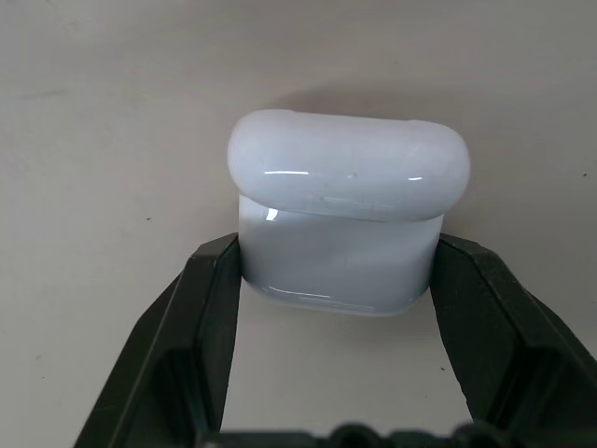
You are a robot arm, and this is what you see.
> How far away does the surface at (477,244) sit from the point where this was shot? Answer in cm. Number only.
8.3
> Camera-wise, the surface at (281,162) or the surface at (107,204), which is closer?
surface at (281,162)
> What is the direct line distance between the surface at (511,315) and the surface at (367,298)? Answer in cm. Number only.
3.1
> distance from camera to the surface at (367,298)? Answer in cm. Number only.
8.7
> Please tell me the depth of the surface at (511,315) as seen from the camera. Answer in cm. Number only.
6.4
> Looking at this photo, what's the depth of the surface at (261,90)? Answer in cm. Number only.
8.7
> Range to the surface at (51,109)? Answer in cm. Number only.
10.0
